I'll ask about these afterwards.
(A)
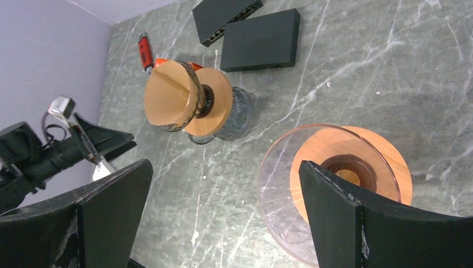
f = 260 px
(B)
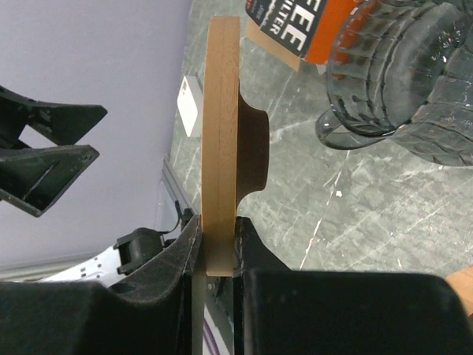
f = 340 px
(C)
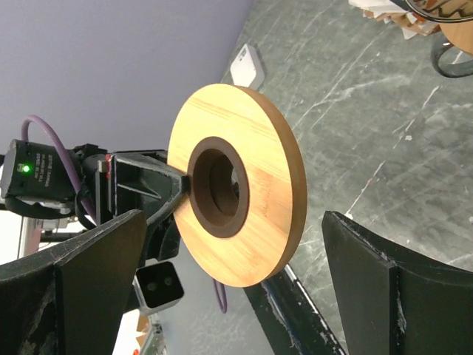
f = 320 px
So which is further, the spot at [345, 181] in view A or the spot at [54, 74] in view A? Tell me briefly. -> Looks like the spot at [54, 74] in view A.
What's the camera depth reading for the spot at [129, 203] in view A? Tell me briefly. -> Maybe 119 millimetres.
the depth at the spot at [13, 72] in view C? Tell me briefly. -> 648 millimetres.
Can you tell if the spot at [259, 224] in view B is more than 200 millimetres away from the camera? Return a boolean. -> True
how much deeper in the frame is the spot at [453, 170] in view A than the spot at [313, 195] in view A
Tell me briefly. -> Roughly 204 millimetres.
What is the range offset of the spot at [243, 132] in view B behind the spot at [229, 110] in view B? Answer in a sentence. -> The gap is 23 millimetres.
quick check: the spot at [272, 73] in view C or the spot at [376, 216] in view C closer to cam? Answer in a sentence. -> The spot at [376, 216] in view C is closer.
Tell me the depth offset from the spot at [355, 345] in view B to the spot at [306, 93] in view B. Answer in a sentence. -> My estimate is 345 millimetres.
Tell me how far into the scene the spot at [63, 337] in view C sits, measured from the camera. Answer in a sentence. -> It's 84 millimetres away.
